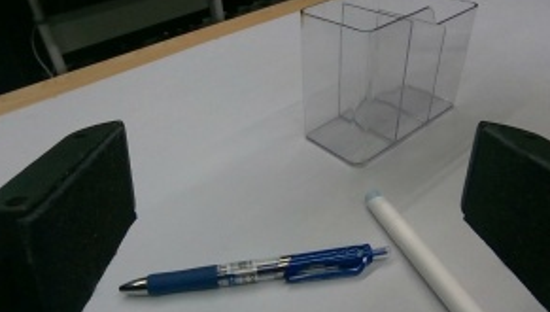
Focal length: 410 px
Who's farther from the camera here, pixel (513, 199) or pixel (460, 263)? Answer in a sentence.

Pixel (460, 263) is further.

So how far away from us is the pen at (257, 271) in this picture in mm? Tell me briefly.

Maybe 226 mm.

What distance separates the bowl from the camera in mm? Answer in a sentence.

There isn't a bowl in this view.

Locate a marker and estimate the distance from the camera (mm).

(446, 290), 204 mm

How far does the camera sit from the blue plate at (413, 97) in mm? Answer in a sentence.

I don't see a blue plate.

